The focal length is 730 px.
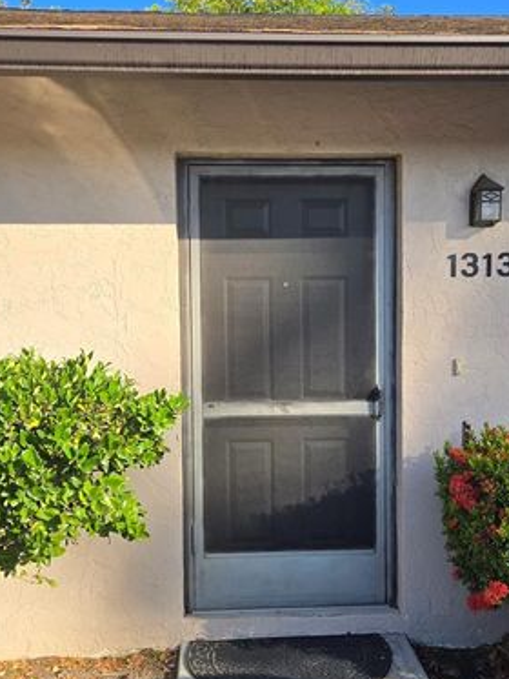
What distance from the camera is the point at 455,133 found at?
12.0ft

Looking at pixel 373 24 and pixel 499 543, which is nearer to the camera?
pixel 499 543

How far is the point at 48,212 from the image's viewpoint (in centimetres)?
361

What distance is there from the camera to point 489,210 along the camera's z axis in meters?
3.57

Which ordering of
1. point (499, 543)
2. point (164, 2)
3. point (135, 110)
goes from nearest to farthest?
point (499, 543) → point (135, 110) → point (164, 2)

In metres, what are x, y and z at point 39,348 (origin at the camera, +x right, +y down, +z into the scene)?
(-1.07, 0.05, 3.63)

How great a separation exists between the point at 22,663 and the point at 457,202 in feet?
10.4

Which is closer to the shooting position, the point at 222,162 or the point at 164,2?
the point at 222,162

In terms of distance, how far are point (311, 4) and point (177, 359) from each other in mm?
16330

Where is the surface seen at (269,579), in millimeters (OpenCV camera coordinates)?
(82, 1262, 3738)

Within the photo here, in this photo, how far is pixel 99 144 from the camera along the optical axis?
3593mm

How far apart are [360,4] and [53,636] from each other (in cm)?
1982

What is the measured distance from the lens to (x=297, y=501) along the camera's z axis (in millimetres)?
3772

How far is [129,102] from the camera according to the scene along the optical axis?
3.57m

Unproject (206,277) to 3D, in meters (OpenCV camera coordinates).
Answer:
(-0.25, -0.31, 3.77)

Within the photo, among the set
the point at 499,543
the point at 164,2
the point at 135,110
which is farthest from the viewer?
the point at 164,2

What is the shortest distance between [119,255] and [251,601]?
1.90 meters

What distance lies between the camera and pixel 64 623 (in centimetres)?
360

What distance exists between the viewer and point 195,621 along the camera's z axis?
361 cm

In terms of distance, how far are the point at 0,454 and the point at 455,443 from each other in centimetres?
220

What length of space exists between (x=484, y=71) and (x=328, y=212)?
3.25 feet

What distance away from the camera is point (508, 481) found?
2868 mm

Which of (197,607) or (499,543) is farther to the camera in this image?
(197,607)
